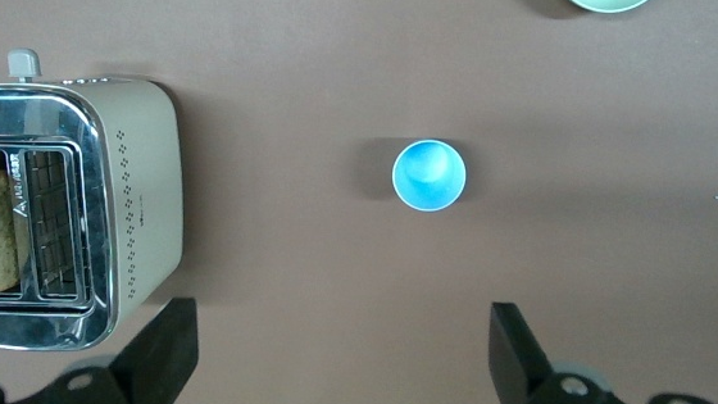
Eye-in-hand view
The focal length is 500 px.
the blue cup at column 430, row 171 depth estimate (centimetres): 60
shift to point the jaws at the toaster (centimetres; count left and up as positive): 24, 3
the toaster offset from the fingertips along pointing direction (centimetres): 27
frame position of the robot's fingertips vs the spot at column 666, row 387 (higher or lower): higher
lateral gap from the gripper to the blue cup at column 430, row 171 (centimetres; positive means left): -7
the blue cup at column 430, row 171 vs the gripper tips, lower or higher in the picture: higher
